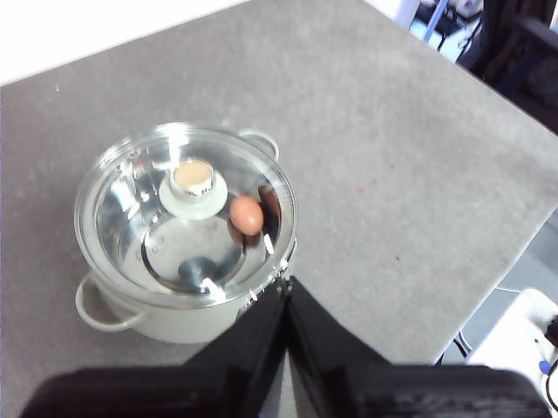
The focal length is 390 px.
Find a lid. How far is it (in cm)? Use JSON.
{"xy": [159, 239], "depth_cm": 53.7}
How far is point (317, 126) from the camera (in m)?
0.742
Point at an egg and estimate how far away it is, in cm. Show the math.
Position in the image: (247, 215)
Opposite edges: (246, 195), (246, 234)
Apparent size = 234 - 195 = 39 px
True size ~ 5.3 cm
Depth = focal length * true size / apparent size = 390 * 5.3 / 39 = 53.0 cm
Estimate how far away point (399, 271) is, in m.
0.604
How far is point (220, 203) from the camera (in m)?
0.416
